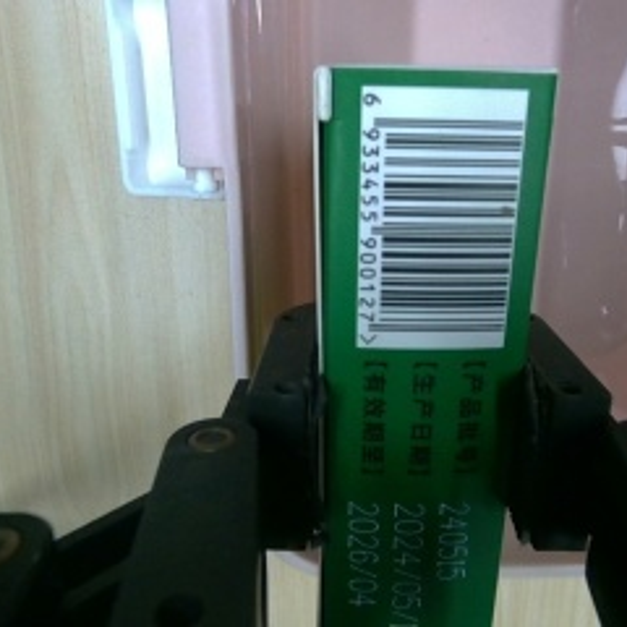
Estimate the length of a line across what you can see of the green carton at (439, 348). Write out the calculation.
True size ≈ 2.8 cm
Edges: (318, 345), (525, 351)
Size in the image = sqrt((525 - 318)^2 + (351 - 345)^2) = 207 px
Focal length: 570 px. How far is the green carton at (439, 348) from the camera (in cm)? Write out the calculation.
Depth = focal length * true size / size in the image = 570 * 2.8 / 207 = 7.7 cm
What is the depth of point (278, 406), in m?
0.073
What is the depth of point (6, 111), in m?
0.223
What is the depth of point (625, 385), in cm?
25.2
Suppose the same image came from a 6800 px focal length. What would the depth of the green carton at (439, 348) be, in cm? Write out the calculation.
Depth = focal length * true size / size in the image = 6800 * 2.8 / 207 = 92.0 cm
